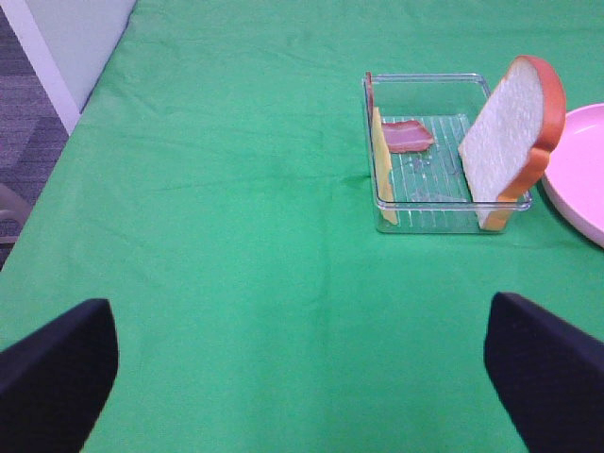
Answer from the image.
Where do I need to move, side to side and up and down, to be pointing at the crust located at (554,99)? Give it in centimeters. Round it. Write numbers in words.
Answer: Right: twenty centimetres, up: two centimetres
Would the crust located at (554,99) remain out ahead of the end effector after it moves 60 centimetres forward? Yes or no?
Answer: No
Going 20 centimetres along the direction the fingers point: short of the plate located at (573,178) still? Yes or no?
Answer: Yes
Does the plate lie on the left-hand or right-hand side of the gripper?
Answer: Right
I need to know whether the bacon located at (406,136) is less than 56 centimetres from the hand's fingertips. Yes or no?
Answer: Yes
